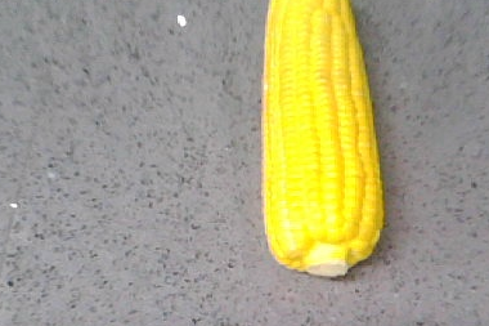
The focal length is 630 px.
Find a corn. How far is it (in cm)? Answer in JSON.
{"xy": [321, 164], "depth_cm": 25.7}
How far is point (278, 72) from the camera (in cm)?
28.4
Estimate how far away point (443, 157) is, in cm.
31.2
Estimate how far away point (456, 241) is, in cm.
29.5
